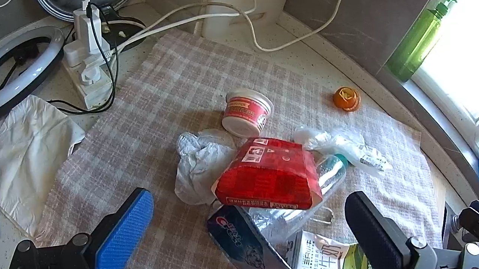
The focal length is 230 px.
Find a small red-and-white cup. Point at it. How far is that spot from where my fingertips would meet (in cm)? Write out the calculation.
Where the fingertips would meet: at (246, 188), depth ≈ 13.1 cm
Small red-and-white cup: at (248, 112), depth ≈ 30.5 cm
Forward = object depth − fingertip depth = 30.5 − 13.1 = 17.4 cm
Right of the fingertips ≈ 0.2 cm
Down from the fingertips ≈ -5.4 cm
Distance = √(forward² + right² + down²) = √(17.4² + 0.2² + (-5.4)²) = 18.2 cm
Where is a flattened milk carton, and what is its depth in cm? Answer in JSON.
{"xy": [332, 261], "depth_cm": 22.1}
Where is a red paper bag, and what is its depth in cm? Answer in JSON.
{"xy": [268, 178], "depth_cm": 19.8}
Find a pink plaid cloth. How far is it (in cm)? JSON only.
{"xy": [171, 99], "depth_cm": 34.9}
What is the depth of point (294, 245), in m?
0.23
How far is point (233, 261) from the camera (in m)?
0.23
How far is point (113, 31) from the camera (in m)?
0.40
